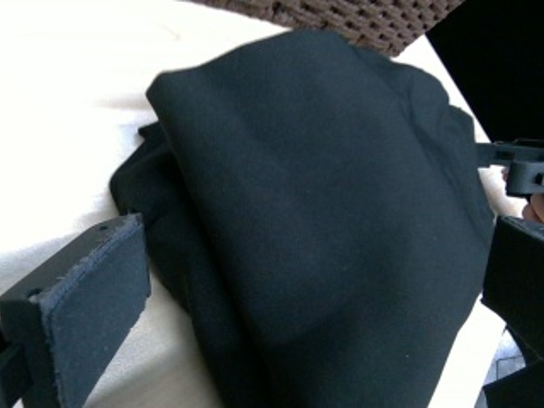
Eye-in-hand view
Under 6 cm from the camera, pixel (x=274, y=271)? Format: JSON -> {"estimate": false}
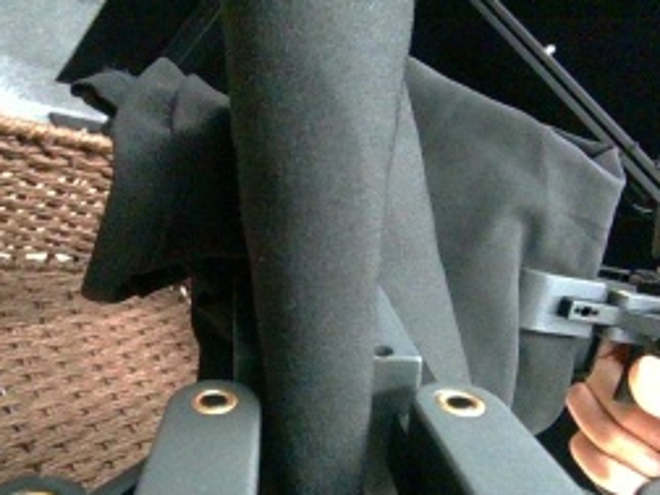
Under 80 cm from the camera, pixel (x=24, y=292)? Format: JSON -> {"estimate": true}
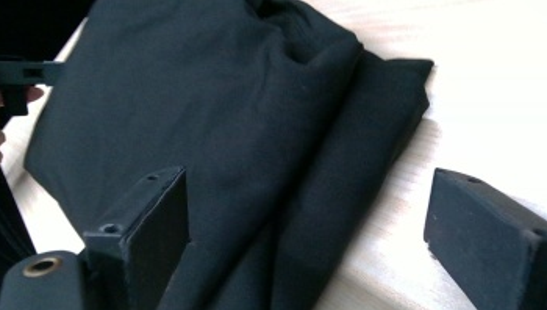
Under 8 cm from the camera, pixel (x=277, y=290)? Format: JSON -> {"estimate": false}
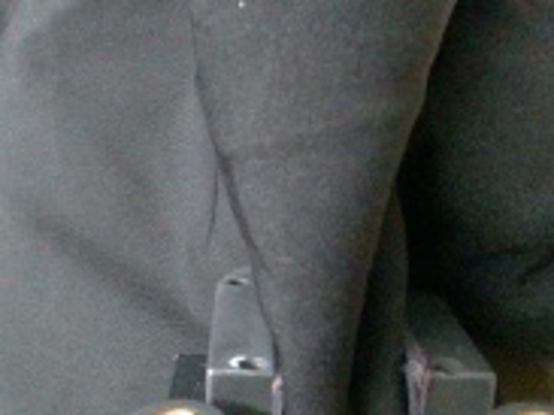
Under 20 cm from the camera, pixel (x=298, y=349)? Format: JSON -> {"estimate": true}
